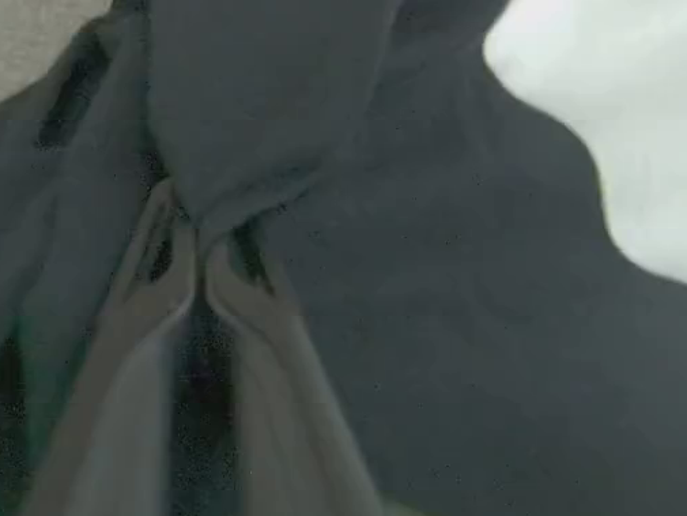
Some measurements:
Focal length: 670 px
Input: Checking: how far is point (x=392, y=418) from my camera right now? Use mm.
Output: 139 millimeters
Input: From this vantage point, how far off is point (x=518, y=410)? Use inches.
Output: 5.8 inches
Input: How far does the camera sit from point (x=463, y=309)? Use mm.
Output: 152 millimeters
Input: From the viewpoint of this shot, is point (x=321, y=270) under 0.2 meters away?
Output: yes
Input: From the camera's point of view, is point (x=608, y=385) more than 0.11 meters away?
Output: yes
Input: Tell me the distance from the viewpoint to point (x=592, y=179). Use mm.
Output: 173 millimeters
